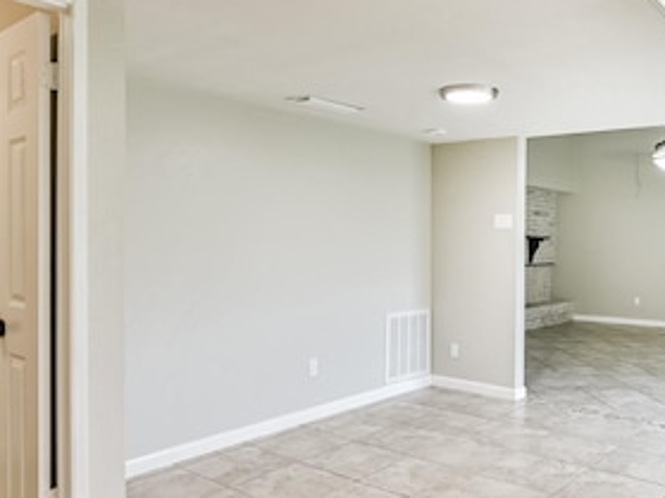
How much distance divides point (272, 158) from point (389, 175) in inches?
46.1

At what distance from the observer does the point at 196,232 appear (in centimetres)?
389

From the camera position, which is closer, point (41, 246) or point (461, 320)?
point (41, 246)

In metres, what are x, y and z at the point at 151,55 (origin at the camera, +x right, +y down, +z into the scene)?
(-0.84, -0.95, 3.16)

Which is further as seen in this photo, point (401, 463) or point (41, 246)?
point (401, 463)

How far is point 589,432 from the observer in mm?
3952

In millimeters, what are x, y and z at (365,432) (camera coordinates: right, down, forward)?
(273, 1280, 4195)

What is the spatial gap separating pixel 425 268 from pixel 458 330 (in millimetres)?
637

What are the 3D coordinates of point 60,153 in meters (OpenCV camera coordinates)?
(-0.95, -0.35, 2.43)

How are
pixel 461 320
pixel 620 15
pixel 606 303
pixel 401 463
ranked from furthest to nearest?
pixel 606 303 > pixel 461 320 > pixel 401 463 > pixel 620 15

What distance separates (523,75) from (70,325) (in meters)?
2.32

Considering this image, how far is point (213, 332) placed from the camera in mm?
3978

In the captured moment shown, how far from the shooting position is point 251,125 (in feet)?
13.5

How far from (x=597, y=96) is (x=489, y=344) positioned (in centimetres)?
242

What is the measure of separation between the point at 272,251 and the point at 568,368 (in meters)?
3.58

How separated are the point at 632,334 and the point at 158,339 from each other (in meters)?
6.64

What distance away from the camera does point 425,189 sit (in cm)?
534

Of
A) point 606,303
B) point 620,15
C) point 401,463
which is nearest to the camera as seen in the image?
point 620,15

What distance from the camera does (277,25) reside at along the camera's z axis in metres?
2.53

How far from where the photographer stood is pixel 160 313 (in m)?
3.74

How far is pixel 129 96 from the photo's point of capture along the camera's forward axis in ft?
11.8

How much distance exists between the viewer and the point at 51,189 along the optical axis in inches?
97.6
